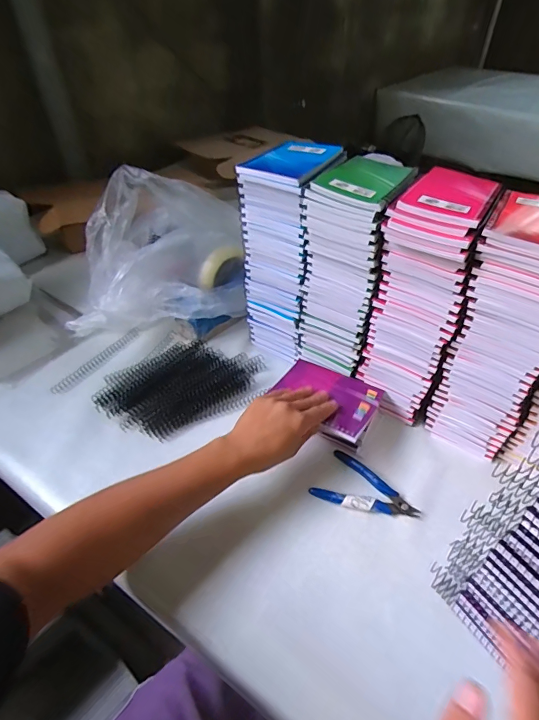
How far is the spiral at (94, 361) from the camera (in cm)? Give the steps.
Opposite edges: (53, 393), (141, 330)
True size parallel to the image plane ~ 16.6 cm
Size in the image = sqrt((141 - 53)**2 + (393 - 330)**2) = 108 px
Focal length ~ 410 px
Distance from the camera = focal length * true size / size in the image = 410 * 16.6 / 108 = 63.0 cm
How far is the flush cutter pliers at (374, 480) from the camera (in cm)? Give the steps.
Opposite edges: (333, 455), (419, 511)
True size parallel to the image plane ~ 12.0 cm
Size in the image = sqrt((419 - 333)**2 + (511 - 455)**2) = 103 px
Distance from the camera = focal length * true size / size in the image = 410 * 12.0 / 103 = 47.8 cm
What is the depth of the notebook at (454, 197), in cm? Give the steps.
Opposite edges: (400, 196), (483, 218)
True size parallel to the image plane ~ 9.2 cm
Size in the image = sqrt((483 - 400)**2 + (218 - 196)**2) = 86 px
Distance from the camera = focal length * true size / size in the image = 410 * 9.2 / 86 = 43.9 cm
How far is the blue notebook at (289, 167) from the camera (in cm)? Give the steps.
Opposite edges: (235, 170), (343, 150)
True size parallel to the image plane ~ 13.4 cm
Size in the image = sqrt((343 - 235)**2 + (170 - 150)**2) = 110 px
Distance from the camera = focal length * true size / size in the image = 410 * 13.4 / 110 = 49.9 cm
